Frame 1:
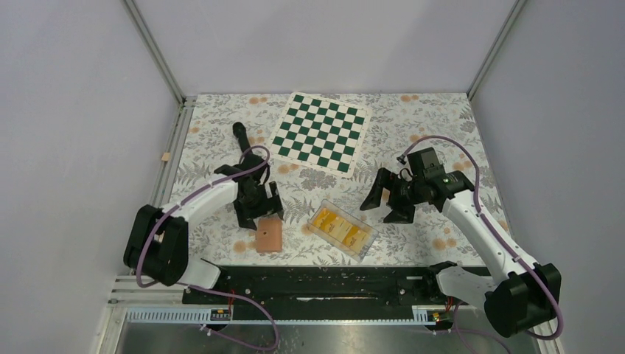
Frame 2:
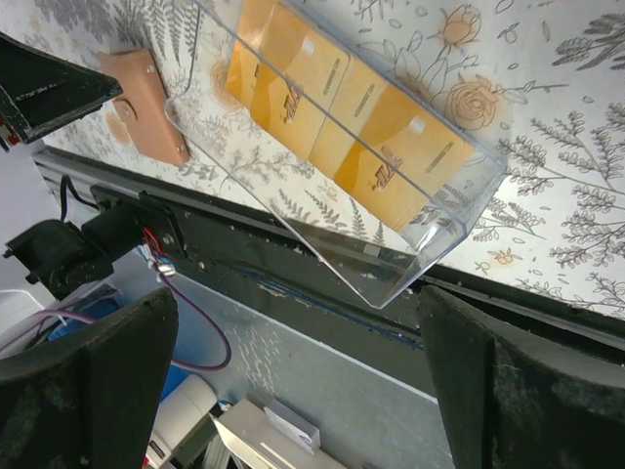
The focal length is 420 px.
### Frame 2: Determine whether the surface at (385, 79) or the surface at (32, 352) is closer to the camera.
The surface at (32, 352).

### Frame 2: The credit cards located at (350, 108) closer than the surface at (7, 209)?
Yes.

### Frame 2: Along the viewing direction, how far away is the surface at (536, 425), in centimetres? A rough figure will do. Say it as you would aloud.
Eight centimetres.

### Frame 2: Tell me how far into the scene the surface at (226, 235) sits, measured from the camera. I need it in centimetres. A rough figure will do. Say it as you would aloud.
Forty-six centimetres.

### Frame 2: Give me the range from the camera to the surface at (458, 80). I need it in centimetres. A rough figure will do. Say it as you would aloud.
Twenty-two centimetres.

